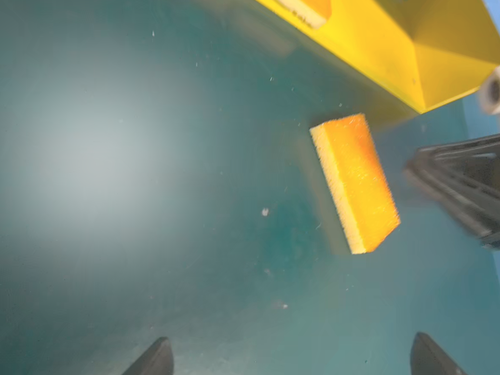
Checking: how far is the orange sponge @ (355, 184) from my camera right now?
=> 10 inches.
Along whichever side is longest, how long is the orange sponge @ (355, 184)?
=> 4 inches.
